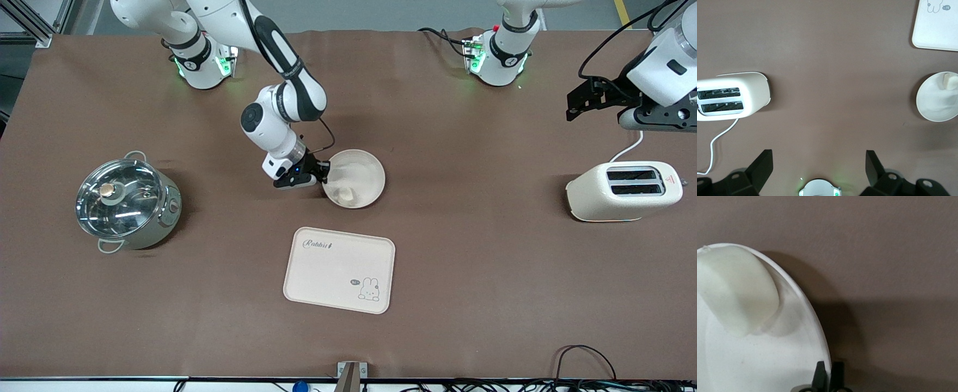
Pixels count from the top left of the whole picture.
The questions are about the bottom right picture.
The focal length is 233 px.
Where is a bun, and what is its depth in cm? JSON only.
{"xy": [734, 289], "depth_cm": 13.8}
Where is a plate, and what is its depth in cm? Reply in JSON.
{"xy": [724, 385], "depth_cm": 19.6}
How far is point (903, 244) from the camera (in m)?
0.147
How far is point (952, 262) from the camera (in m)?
0.136
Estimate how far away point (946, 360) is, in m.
0.140
